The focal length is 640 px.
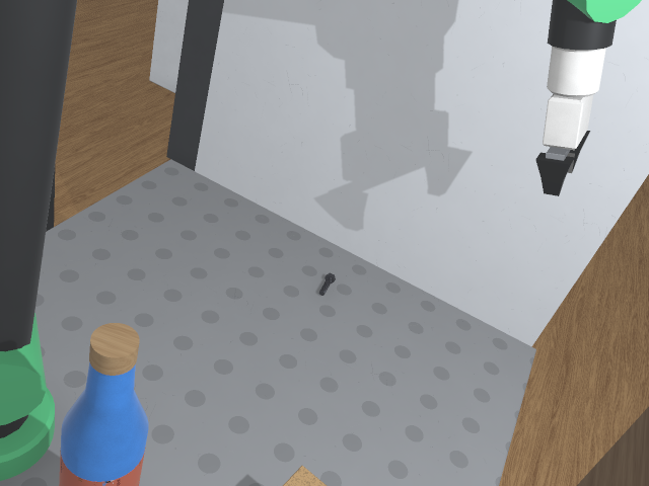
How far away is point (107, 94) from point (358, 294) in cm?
186.6

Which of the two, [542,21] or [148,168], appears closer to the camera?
[542,21]

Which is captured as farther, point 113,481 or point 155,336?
point 155,336

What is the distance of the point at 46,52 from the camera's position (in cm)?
35.7

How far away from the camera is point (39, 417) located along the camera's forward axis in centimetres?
56.9

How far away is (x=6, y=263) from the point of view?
0.433m

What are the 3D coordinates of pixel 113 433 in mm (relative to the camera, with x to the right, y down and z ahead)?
(-144, 130, 437)

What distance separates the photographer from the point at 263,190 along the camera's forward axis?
1086mm

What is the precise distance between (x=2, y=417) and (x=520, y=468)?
52.38 inches

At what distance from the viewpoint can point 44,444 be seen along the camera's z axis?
1.863ft

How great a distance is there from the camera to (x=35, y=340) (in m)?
0.522

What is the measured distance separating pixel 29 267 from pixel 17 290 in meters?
0.019

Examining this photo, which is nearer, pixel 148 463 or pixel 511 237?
pixel 148 463

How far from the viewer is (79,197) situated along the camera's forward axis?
1.894 meters

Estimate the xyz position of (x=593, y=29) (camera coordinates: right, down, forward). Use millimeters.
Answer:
(242, -192, 576)

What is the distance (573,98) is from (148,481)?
1.758ft

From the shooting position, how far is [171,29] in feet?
7.946
